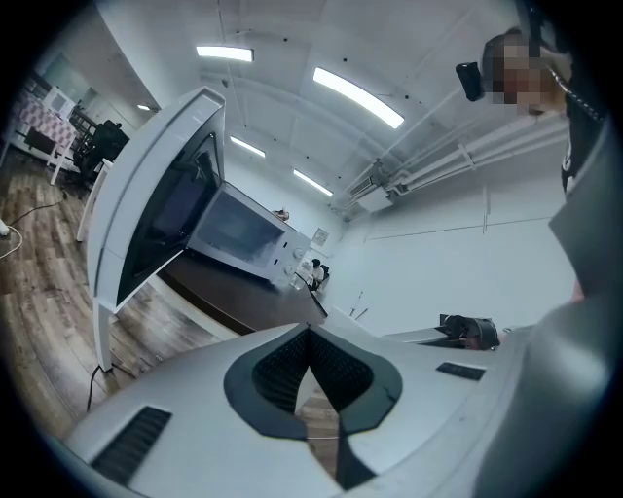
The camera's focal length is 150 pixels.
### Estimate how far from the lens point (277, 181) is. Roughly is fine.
452 centimetres from the camera.

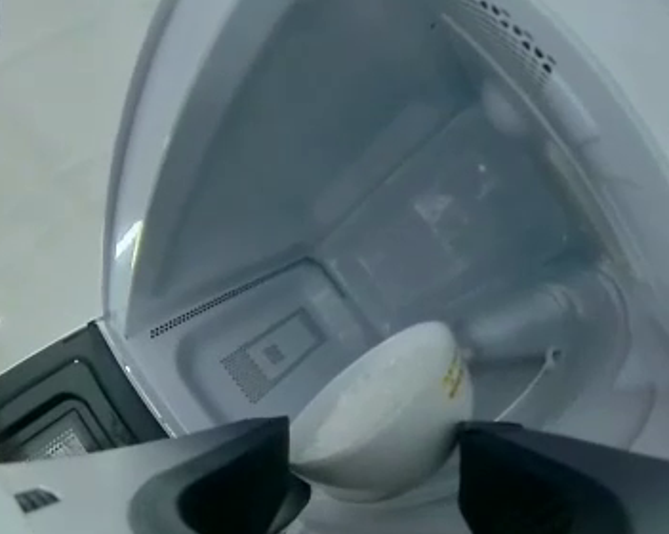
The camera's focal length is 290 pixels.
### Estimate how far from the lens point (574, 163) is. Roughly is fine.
8 centimetres from the camera.

